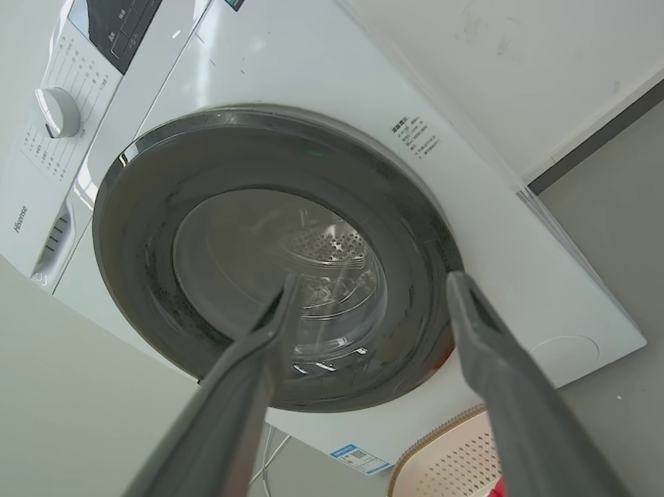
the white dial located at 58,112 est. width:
0.04 meters
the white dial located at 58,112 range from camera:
0.40 meters
